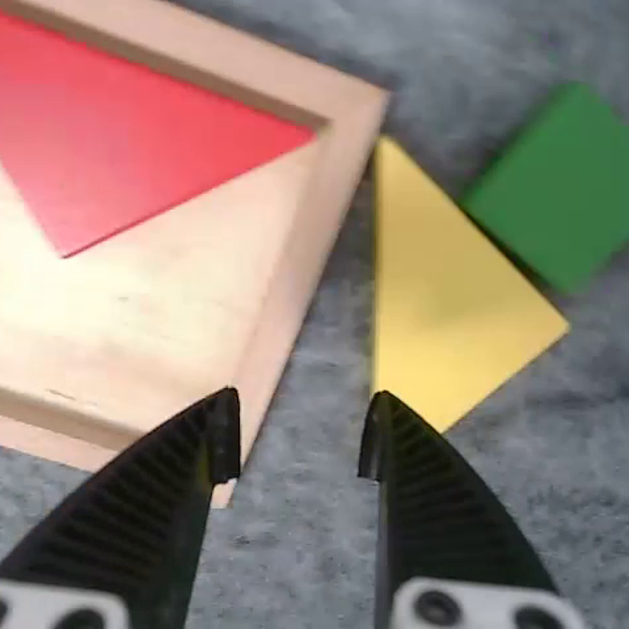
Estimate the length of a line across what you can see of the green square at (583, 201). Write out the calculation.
True span: about 3.8 cm
Edge pixels: (517, 140), (625, 241)
Span in pixels = sqrt((625 - 517)^2 + (241 - 140)^2) = 148 px
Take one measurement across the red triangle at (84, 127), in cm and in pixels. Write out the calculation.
True span: about 4.7 cm
Edge pixels: (45, 231), (112, 57)
Span in pixels = sqrt((112 - 45)^2 + (231 - 57)^2) = 186 px
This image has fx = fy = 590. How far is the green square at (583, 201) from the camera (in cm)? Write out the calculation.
Depth = focal length * true span / span in pixels = 590 * 3.8 / 148 = 15.1 cm
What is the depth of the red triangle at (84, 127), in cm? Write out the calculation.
Depth = focal length * true span / span in pixels = 590 * 4.7 / 186 = 14.9 cm
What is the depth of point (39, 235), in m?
0.161
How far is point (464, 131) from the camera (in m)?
0.148
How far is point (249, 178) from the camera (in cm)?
15.2
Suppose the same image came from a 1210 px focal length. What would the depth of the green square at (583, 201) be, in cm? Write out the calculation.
Depth = focal length * true span / span in pixels = 1210 * 3.8 / 148 = 31.1 cm
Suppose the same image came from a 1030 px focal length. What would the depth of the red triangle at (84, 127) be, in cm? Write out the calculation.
Depth = focal length * true span / span in pixels = 1030 * 4.7 / 186 = 26.0 cm
